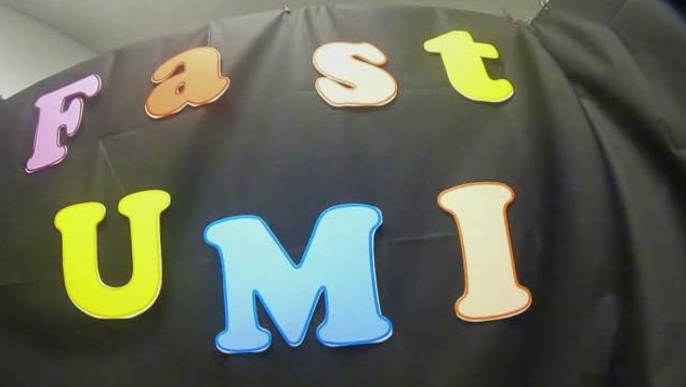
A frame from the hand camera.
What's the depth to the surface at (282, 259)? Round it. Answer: Roughly 0.60 metres
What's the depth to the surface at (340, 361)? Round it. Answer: Roughly 0.55 metres
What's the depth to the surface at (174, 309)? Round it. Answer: Roughly 0.57 metres
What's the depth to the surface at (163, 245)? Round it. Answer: Roughly 0.61 metres
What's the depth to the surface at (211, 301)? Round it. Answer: Roughly 0.58 metres
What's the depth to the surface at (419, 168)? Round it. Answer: Roughly 0.68 metres
